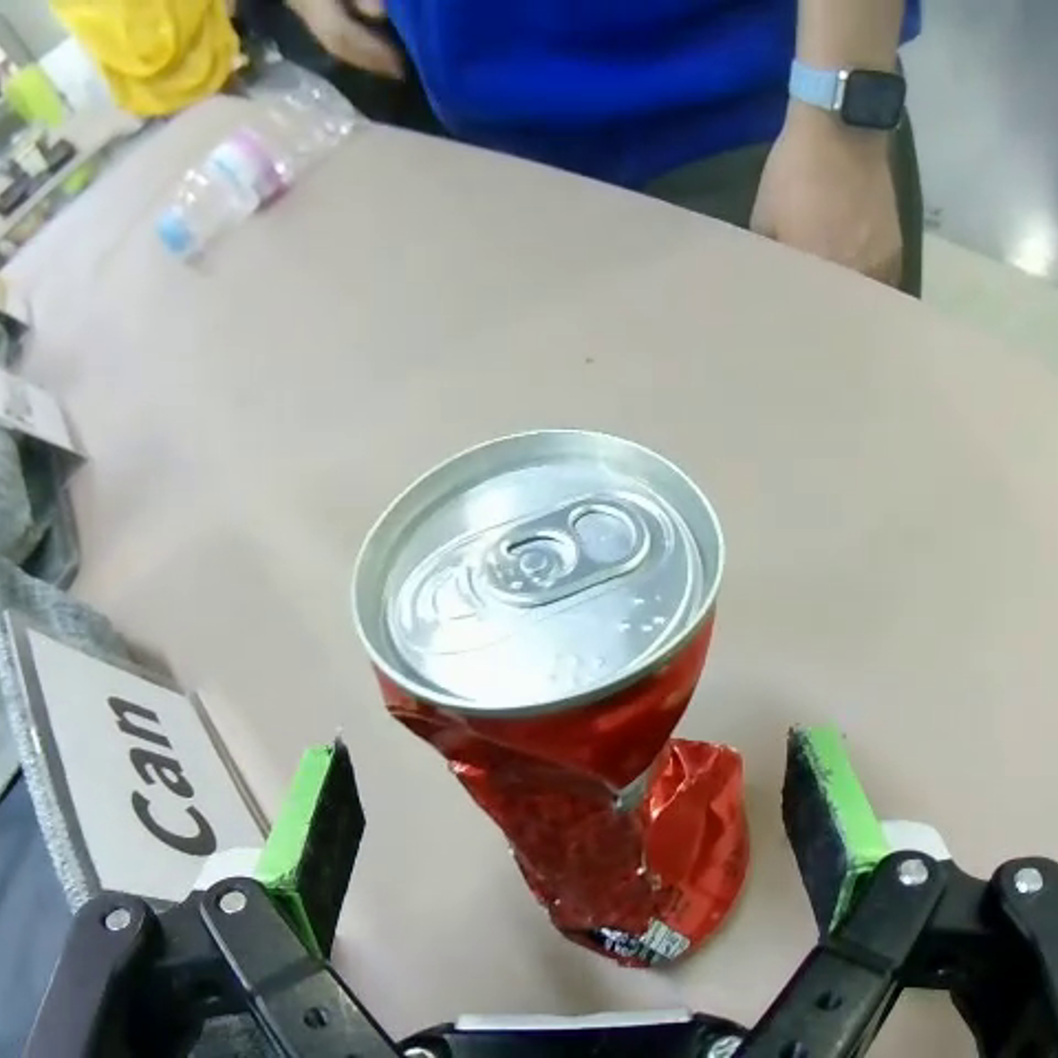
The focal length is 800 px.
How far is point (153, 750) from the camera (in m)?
0.223
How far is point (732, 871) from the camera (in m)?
0.172
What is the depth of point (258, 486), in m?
0.340
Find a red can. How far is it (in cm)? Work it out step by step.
Pixel: (534, 596)
Opposite edges: (396, 715), (692, 689)
Size in the image = √((692 - 396)² + (715 - 689)²) = 297 px
Physical size ≈ 4.0 cm
Depth = focal length · physical size / size in the image = 800 · 4.0 / 297 = 10.8 cm
